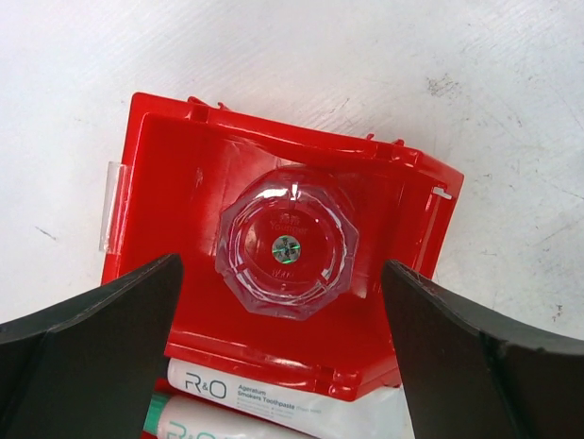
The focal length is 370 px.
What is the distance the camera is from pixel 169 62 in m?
0.250

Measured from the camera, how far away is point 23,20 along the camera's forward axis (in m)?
0.254

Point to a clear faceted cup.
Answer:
[286,250]

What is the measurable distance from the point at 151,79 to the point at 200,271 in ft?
0.445

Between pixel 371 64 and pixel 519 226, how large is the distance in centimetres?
14.6

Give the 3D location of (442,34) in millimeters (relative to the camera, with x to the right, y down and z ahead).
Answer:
(96, -118, 235)

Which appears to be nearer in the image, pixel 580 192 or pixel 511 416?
pixel 511 416

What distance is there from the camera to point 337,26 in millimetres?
239

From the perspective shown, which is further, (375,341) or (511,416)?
(375,341)

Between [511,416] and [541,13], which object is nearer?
[511,416]

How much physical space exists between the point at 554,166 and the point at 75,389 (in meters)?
0.281

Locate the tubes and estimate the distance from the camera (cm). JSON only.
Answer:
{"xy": [276, 406], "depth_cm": 22.6}

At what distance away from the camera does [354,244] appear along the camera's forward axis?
0.167 m

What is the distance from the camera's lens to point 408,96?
0.242 meters

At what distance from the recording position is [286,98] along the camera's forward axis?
248mm

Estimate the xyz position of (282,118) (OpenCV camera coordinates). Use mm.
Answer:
(-6, -68, 250)

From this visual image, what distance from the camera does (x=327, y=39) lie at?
24.1cm

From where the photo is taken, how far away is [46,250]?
276 mm

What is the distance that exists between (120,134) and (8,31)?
10.3 centimetres
